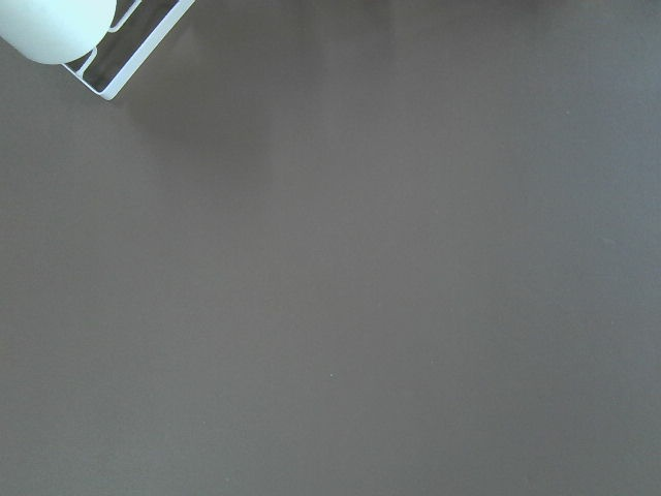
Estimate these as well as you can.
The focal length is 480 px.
how about the spot at pixel (308, 47), is it farther than 23 centimetres from the camera
[A] No
[B] Yes
[B] Yes
In the actual world, the spot at pixel (298, 130) is how far from the spot at pixel (308, 47)?
[A] 12.5 centimetres
[B] 6.4 centimetres
[C] 3.3 centimetres
[D] 1.7 centimetres
[B] 6.4 centimetres
Is the camera more than 20 centimetres away from the spot at pixel (560, 290)?
[A] No
[B] Yes
[B] Yes
What is the depth value of the spot at pixel (510, 28)?
[A] 36.0 centimetres
[B] 19.2 centimetres
[C] 10.2 centimetres
[A] 36.0 centimetres
Please tell me the depth of the spot at pixel (60, 291) as seen from the camera.
[A] 36.6 centimetres
[B] 69.8 centimetres
[A] 36.6 centimetres
what depth is the spot at pixel (298, 130) at
[A] 36.3 centimetres
[B] 81.9 centimetres
[C] 54.5 centimetres
[A] 36.3 centimetres
Quick one: depth of the spot at pixel (601, 138)?
[A] 35.6 centimetres
[B] 20.7 centimetres
[A] 35.6 centimetres
camera to the spot at pixel (472, 158) distance pls
[A] 35.9 centimetres
[B] 20.5 centimetres
[A] 35.9 centimetres
